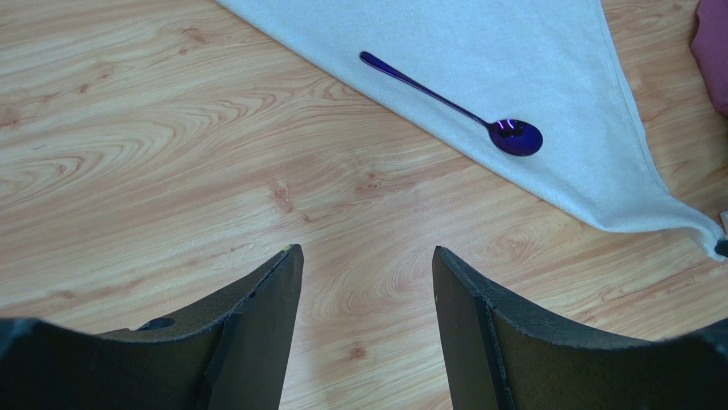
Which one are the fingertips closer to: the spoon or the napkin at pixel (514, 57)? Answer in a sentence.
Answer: The spoon is nearest.
